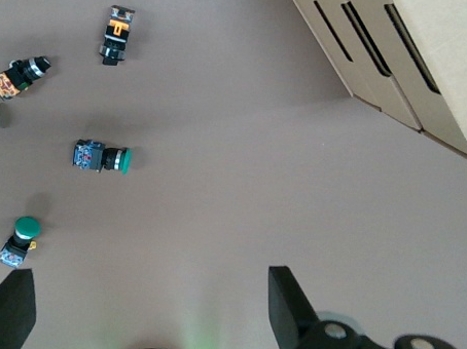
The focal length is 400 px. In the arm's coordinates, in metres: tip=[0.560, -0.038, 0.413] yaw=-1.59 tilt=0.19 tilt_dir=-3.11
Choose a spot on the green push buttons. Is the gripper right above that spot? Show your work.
Green push buttons: pixel (100, 157)
Where the gripper would land: (164, 81)
Error right in the image: about -0.092 m
Error up in the image: about -0.103 m
Image right, in the arm's axes = (cos(yaw), sin(yaw)) = (cos(-1.59), sin(-1.59)) = (-0.019, -1.000)
Image up, in the arm's axes = (-sin(yaw), cos(yaw)) = (1.000, -0.019)
Move = error right * image right + error up * image up = -0.092 * (-0.019, -1.000) + (-0.103) * (1.000, -0.019) = (-0.101, 0.094) m
Goal = tip + move = (0.560, -0.038) + (-0.101, 0.094) = (0.459, 0.056) m
Distance to move = sqrt((-0.101)^2 + 0.094^2) = 0.138 m
Lined up (within 0.02 m)? 0.138 >= 0.02, so no
